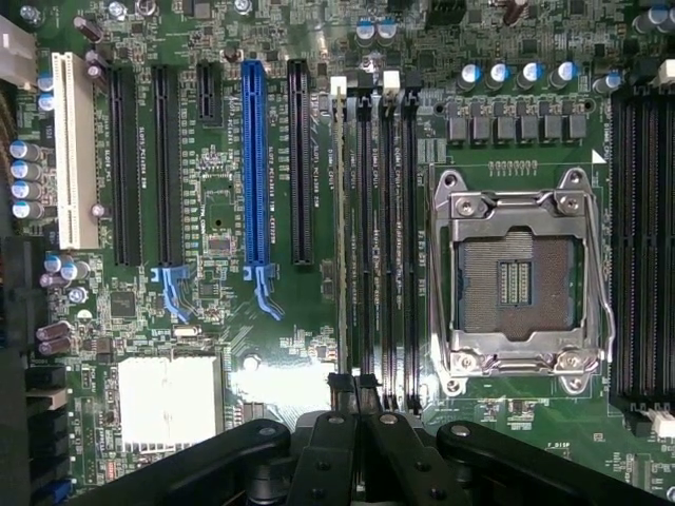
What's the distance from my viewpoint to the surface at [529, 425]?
191 mm
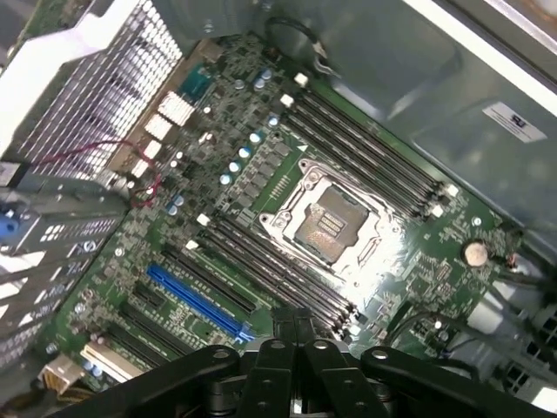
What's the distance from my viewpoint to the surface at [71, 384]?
279 mm
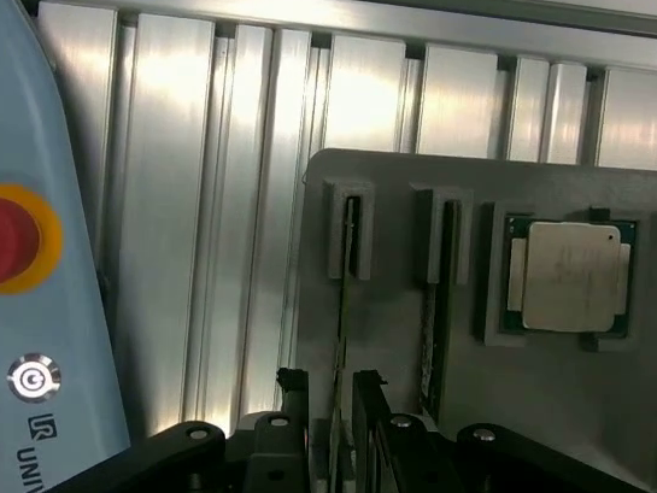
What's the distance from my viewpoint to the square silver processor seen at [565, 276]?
189 mm
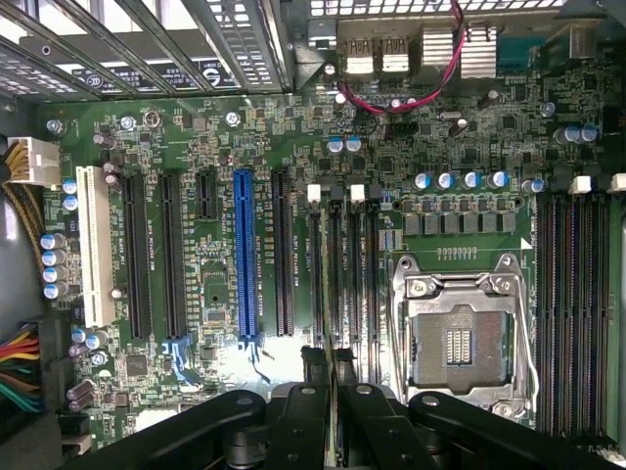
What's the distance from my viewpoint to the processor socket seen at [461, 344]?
213 mm
